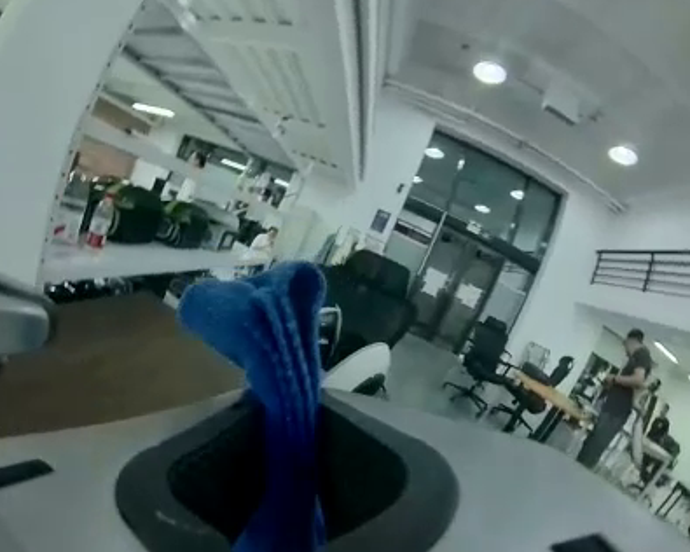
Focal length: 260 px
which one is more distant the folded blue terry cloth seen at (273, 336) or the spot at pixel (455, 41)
The spot at pixel (455, 41).
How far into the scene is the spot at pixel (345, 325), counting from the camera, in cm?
It's about 124.9 cm away.
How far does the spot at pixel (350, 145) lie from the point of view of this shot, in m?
Somewhere near 3.206 m.
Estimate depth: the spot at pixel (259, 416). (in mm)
Depth: 84 mm.
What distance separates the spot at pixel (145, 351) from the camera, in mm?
I'd say 407 mm.
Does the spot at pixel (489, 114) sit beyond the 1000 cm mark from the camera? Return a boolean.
false
